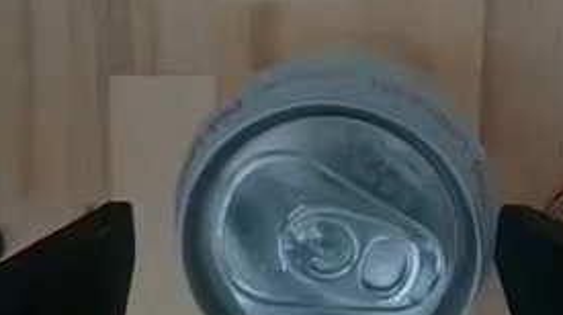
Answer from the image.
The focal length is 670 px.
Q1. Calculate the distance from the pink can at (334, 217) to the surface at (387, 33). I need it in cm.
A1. Approximately 12.5 centimeters

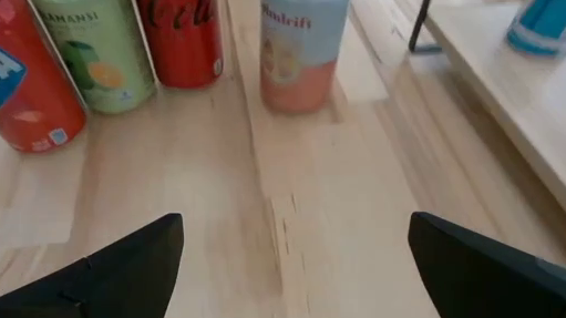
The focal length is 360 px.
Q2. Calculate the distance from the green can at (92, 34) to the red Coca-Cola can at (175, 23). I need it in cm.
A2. Approximately 6.1 centimeters

